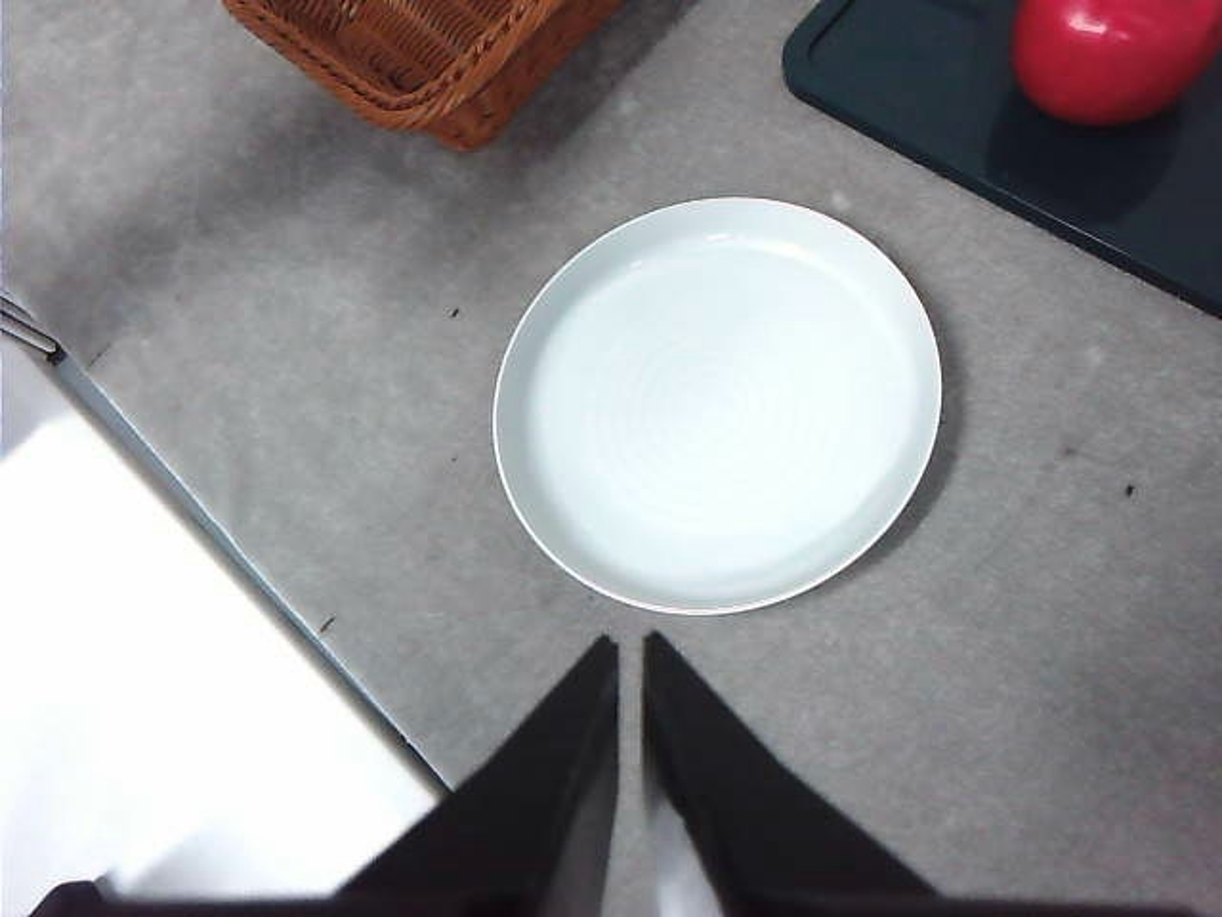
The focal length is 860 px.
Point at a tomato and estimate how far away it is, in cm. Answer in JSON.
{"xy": [1112, 50], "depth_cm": 31.7}
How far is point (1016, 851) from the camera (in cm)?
28.9
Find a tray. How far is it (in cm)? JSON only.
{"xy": [955, 98], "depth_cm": 38.6}
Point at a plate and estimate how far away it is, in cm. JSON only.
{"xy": [720, 402], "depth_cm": 36.8}
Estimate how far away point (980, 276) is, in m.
0.36
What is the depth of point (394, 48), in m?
0.49
